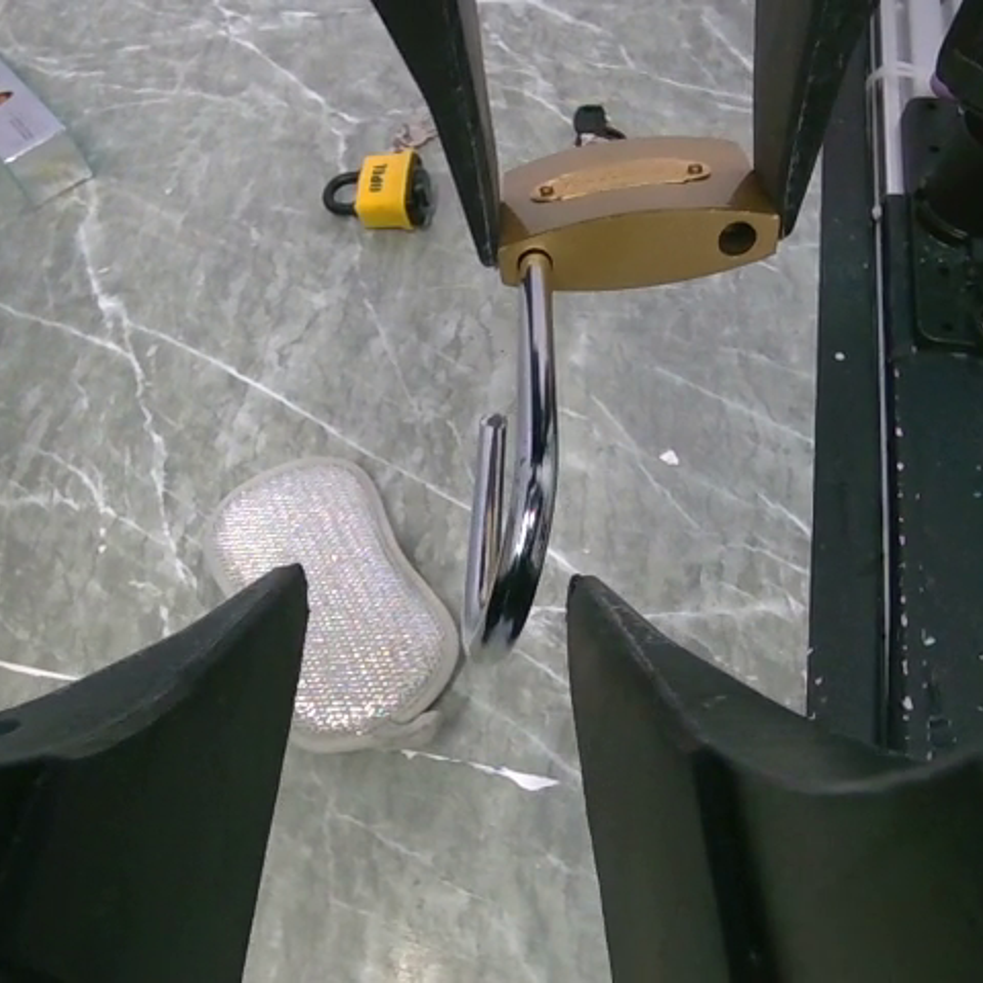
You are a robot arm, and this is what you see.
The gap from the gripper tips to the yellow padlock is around 39.8 centimetres.
